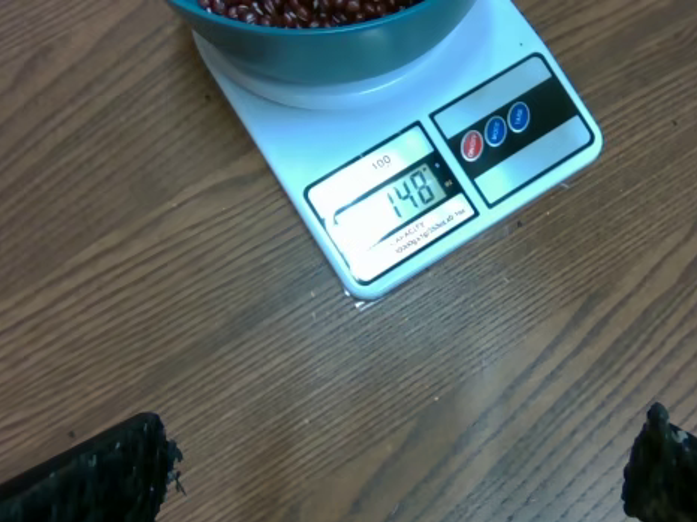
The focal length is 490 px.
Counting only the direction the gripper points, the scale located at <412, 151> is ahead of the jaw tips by 17 cm.
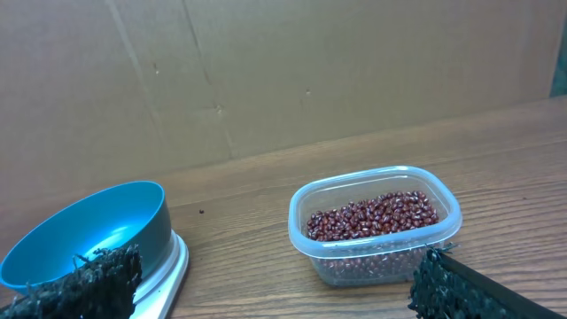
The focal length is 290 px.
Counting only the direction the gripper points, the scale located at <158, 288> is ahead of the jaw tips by 15 cm.
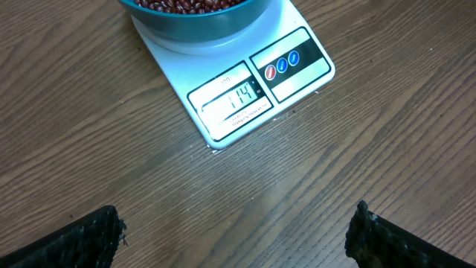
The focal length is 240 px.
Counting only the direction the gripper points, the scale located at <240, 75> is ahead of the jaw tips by 17 cm.
